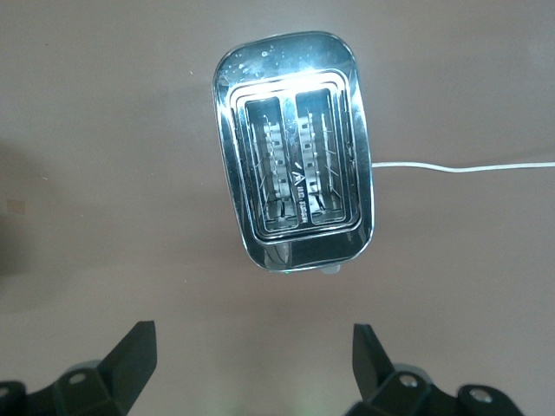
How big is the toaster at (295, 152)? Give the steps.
True size ≈ 24.4 cm
Opposite edges: (280, 35), (311, 267)
Size in pixels = sqrt((311 - 280)^2 + (267 - 35)^2) = 234 px
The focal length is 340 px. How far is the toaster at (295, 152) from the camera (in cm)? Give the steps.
Depth = focal length * true size / size in pixels = 340 * 24.4 / 234 = 35.5 cm
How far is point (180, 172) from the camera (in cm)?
53.7
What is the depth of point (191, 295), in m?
0.585
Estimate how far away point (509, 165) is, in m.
0.534
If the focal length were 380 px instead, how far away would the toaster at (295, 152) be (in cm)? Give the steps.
Depth = focal length * true size / size in pixels = 380 * 24.4 / 234 = 39.6 cm
